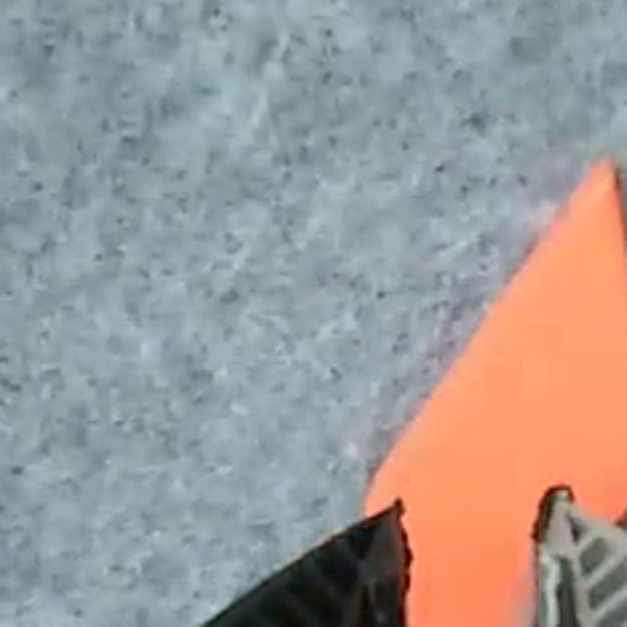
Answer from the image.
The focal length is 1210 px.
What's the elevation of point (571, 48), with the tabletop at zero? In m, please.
Point (571, 48) is 0.000m above the tabletop.

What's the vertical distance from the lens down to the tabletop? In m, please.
The camera is 0.128m above the tabletop.

